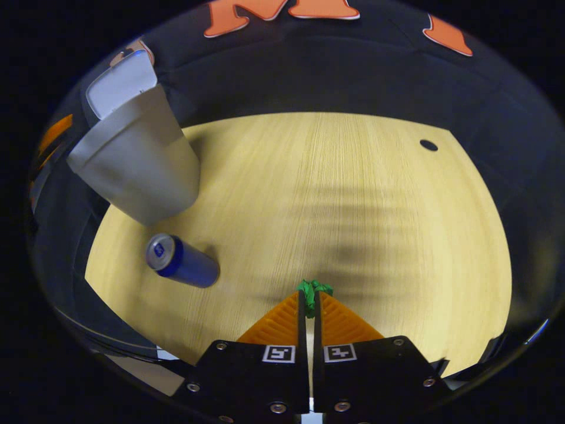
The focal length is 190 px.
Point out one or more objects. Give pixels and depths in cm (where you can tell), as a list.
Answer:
- pale wood-grain tabletop (336, 194): 26.6 cm
- green crumpled paper (313, 290)

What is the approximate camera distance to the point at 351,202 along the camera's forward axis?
25.4cm

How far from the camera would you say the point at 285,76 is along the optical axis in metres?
0.324

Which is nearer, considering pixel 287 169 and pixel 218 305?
pixel 218 305

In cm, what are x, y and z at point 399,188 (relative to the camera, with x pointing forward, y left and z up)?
(25.4, -18.2, 4.4)

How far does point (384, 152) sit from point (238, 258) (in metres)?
0.321

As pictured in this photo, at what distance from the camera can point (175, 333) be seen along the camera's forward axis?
190 millimetres

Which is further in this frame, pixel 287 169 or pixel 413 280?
pixel 287 169

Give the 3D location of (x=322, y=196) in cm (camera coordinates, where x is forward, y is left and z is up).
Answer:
(26.8, -5.8, 2.5)

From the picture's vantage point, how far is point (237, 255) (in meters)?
0.241

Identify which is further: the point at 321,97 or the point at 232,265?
the point at 321,97

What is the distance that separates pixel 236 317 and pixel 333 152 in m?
0.332

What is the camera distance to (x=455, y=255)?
17.7 centimetres

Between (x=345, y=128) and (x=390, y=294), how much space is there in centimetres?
36.7

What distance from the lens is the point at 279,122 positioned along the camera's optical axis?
0.413 meters

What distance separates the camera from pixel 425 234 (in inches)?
8.11

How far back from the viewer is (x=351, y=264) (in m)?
0.208

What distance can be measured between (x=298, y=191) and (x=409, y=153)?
0.795ft
